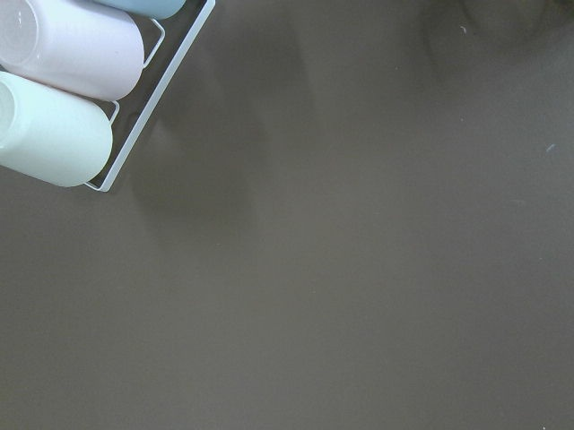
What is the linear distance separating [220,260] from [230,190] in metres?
0.068

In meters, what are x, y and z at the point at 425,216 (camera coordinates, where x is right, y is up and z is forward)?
(0.127, 0.001, 0.384)

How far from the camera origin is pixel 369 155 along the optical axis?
1.290 feet

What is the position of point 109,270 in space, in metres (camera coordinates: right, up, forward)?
(-0.176, -0.052, 0.413)

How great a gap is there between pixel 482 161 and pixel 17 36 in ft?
1.244

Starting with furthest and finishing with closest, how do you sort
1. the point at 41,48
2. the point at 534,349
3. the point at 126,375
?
the point at 126,375
the point at 534,349
the point at 41,48

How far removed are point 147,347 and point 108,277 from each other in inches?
3.12

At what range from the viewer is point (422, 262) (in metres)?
0.381

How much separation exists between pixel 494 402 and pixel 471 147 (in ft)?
0.752

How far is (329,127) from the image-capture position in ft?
1.309

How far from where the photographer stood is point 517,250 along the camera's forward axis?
14.69 inches

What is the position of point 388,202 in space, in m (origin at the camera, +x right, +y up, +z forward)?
(0.094, 0.014, 0.388)

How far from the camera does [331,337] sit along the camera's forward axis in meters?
0.386

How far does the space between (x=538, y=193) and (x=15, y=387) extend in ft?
1.757

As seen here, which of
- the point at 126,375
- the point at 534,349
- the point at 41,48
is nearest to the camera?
the point at 41,48

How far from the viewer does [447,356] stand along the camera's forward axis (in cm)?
37.4

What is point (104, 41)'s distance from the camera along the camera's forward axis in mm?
305

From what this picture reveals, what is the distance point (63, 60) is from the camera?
0.288 m

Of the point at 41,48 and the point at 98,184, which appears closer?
the point at 41,48

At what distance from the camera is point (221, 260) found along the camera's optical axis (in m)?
0.402

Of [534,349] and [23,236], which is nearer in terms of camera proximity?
[534,349]

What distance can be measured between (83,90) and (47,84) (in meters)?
0.025
